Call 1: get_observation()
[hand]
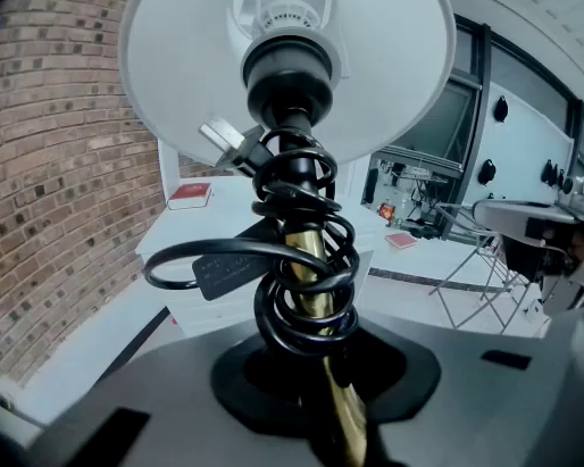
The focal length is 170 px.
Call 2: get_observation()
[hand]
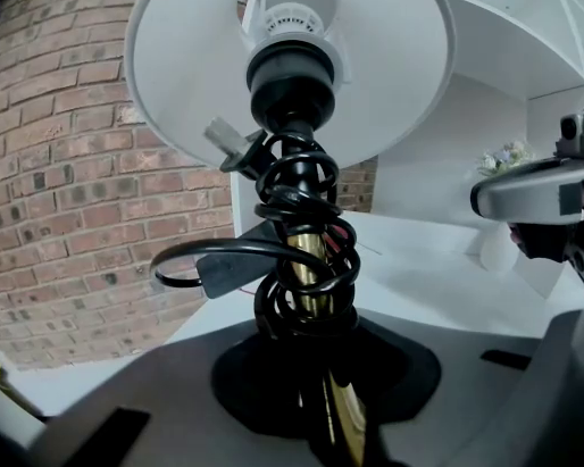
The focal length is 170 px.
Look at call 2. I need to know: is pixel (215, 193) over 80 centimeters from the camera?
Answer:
nope
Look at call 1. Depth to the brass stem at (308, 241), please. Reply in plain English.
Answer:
The distance from the camera to the brass stem at (308, 241) is 7.9 centimeters.
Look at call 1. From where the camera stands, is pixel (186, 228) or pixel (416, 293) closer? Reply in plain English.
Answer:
Between pixel (416, 293) and pixel (186, 228), the nearer to the camera turns out to be pixel (186, 228).
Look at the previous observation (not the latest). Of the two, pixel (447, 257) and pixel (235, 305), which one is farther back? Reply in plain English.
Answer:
Between pixel (447, 257) and pixel (235, 305), the more distant from the lens is pixel (447, 257).
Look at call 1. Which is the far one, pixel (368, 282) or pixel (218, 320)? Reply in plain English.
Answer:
Of pixel (368, 282) and pixel (218, 320), the one with the larger depth is pixel (368, 282).
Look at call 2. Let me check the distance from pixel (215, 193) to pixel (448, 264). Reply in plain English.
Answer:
Pixel (448, 264) lies at a distance from pixel (215, 193) of about 64.1 centimeters.
